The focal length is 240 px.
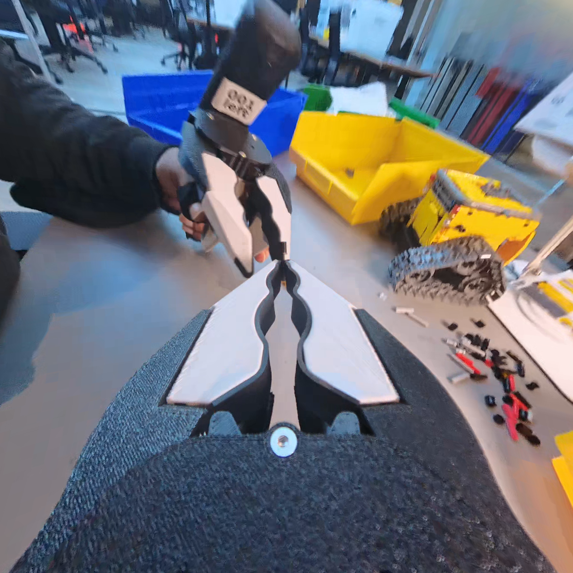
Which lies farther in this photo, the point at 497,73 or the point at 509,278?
the point at 497,73

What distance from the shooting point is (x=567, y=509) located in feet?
0.591

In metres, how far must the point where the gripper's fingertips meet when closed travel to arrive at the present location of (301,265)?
0.163

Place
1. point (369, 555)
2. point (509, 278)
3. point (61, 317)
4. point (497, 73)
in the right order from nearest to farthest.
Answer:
point (369, 555) → point (61, 317) → point (509, 278) → point (497, 73)

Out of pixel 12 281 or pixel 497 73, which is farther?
pixel 497 73

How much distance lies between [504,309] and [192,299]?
389mm

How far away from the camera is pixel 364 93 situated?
0.610 meters

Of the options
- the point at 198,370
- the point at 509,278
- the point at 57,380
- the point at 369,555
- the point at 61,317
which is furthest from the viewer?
the point at 509,278

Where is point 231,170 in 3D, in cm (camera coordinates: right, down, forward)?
(-4.3, -9.2, 19.0)

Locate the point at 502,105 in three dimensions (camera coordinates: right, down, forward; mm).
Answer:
(3214, -2693, 3583)

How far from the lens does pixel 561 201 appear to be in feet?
9.223

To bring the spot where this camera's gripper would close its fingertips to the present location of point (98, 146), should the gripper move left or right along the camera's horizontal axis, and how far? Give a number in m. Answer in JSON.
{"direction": "left", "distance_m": 0.206}

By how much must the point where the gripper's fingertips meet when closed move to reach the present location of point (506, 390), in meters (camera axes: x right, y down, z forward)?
(0.217, 0.117, 0.084)

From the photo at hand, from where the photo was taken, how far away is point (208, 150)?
186mm

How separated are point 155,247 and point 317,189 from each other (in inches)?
11.38

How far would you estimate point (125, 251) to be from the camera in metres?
0.278

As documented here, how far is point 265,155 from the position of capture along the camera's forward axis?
22.8cm

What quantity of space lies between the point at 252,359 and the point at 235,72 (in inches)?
8.47

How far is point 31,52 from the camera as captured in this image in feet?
7.352

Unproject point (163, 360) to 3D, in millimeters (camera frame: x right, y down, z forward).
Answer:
(-38, 23, 74)

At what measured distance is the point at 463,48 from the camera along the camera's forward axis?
3893 millimetres

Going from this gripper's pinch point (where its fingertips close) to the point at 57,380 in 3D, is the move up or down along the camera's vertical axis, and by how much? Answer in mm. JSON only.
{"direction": "down", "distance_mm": 85}

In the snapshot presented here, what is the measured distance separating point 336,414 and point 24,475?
20.3cm

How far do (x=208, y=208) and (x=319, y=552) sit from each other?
6.78 inches

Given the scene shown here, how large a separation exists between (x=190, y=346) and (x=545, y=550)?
27.3 cm

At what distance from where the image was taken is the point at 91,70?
2994mm

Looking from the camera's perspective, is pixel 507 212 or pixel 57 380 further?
pixel 507 212
